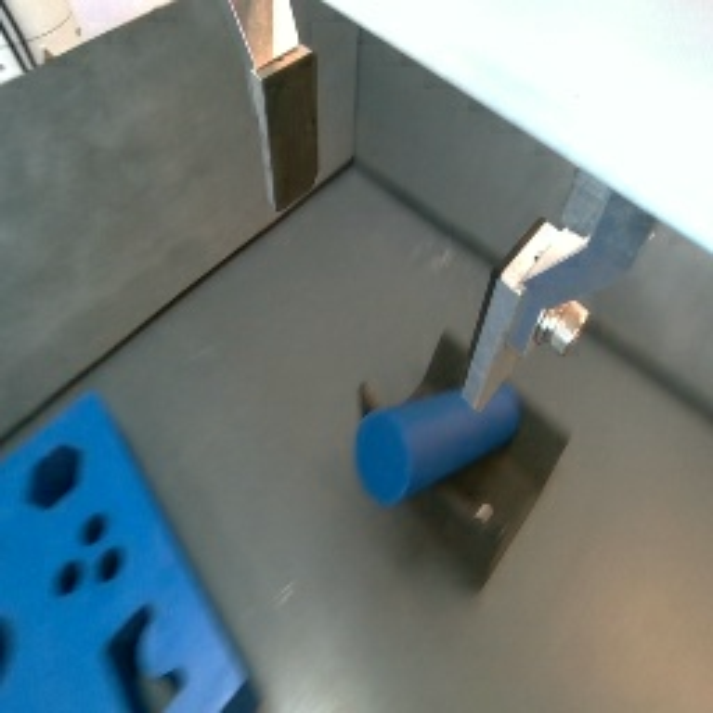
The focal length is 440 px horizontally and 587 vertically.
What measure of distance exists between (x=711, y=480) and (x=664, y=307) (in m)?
0.114

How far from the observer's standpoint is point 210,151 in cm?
49.0

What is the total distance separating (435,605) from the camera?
12.20 inches

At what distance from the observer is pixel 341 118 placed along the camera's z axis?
0.569 meters

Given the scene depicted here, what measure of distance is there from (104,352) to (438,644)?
1.232ft

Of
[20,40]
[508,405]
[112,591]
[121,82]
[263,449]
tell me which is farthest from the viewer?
[20,40]

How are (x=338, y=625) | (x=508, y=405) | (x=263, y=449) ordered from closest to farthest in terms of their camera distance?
1. (x=338, y=625)
2. (x=508, y=405)
3. (x=263, y=449)

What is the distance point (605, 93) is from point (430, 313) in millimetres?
386

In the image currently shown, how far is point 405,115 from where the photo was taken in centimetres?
53.4

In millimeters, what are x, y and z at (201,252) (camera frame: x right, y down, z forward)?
(-164, -90, 487)

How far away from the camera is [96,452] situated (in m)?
0.334

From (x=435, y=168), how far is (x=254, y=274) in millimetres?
229

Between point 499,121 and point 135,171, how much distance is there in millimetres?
390

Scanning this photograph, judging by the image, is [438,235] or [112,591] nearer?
[112,591]

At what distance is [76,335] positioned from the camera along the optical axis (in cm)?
43.0

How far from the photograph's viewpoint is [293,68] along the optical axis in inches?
5.64

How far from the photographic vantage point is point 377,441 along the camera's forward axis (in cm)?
24.7

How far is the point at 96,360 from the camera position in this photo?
44.0cm

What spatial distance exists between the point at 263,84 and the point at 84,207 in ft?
1.244

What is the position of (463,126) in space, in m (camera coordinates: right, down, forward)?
(0.130, -0.197, 0.490)

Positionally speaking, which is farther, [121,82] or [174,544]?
[121,82]

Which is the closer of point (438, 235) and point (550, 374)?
point (550, 374)

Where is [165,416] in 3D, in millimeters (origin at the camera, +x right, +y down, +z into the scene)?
(-171, 40, 408)
